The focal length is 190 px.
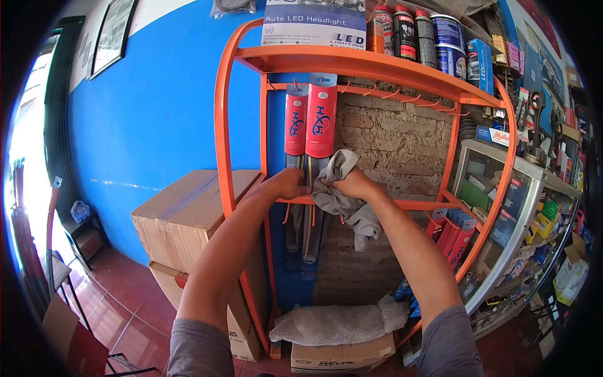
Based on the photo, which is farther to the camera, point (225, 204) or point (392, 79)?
point (392, 79)

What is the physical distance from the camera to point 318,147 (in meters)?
0.460

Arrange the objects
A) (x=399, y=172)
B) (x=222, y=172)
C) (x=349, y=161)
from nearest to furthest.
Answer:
(x=222, y=172) < (x=349, y=161) < (x=399, y=172)

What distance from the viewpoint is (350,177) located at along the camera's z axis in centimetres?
43.7

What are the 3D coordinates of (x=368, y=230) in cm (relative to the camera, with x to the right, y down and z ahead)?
(13.5, 9.1, 38.5)

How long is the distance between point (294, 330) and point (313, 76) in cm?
75.2

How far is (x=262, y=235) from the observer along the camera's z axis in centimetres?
76.0

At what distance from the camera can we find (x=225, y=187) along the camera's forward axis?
34.4 cm

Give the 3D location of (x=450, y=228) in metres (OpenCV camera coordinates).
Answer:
(0.441, 0.123, 0.451)

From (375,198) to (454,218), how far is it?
32.2 centimetres

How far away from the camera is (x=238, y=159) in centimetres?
64.8

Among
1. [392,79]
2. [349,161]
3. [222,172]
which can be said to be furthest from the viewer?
[392,79]

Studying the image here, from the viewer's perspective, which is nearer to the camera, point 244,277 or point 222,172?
point 222,172

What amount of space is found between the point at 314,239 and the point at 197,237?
36.5 centimetres

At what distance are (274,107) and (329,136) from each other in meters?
0.231

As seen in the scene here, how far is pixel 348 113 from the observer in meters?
0.584

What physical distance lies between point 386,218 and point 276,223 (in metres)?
0.449

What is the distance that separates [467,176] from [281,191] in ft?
2.287

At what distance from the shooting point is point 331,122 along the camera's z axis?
0.437 metres

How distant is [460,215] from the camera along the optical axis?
0.432m

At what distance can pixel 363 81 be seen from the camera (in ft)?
1.753

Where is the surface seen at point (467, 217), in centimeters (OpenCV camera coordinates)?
(48.8, 8.9, 41.7)
